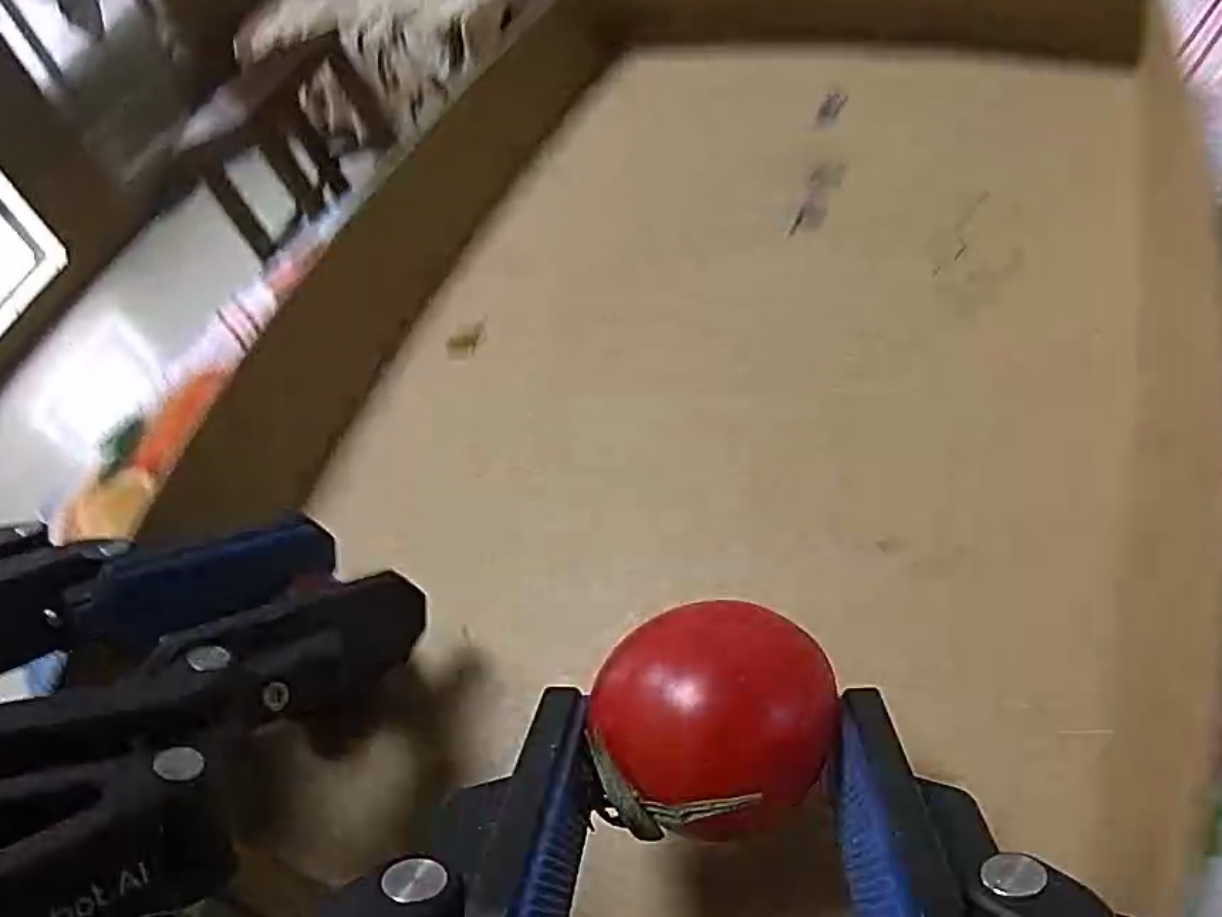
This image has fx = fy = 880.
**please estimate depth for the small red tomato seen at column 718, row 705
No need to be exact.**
11 cm

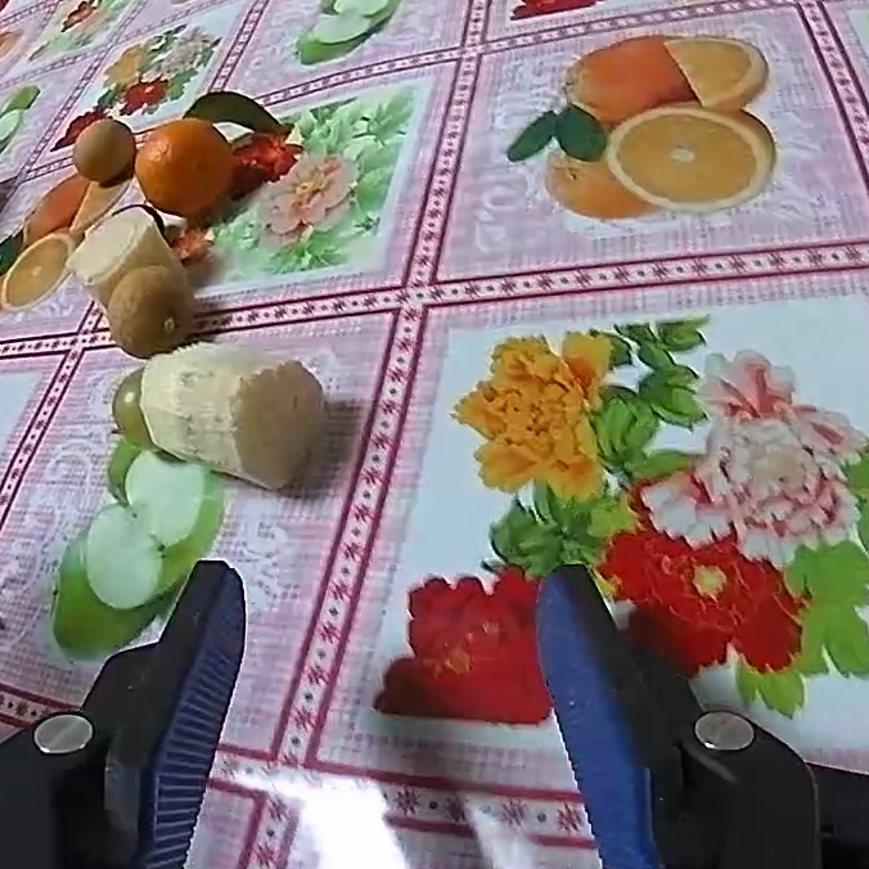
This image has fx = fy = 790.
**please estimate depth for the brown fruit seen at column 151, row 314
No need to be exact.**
22 cm

